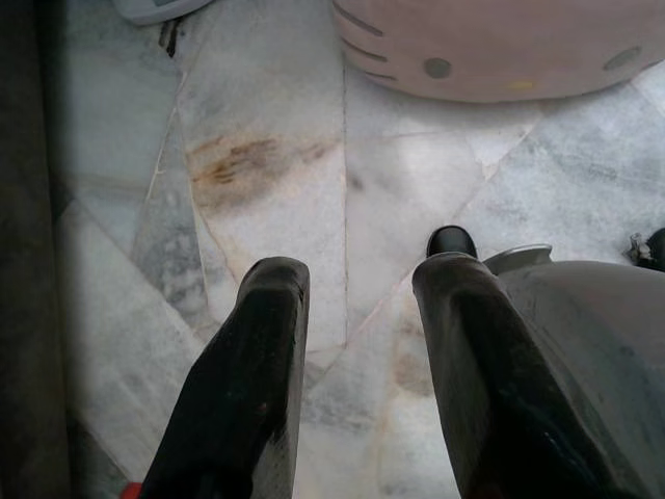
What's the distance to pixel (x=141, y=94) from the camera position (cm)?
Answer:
69.4 cm
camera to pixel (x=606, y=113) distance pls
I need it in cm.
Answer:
56.9 cm
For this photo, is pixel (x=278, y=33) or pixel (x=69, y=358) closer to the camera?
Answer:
Pixel (x=278, y=33)
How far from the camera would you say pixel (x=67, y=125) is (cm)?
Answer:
73.4 cm
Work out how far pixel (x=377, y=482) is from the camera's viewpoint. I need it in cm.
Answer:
65.4 cm
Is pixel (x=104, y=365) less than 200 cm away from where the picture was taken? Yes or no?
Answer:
Yes
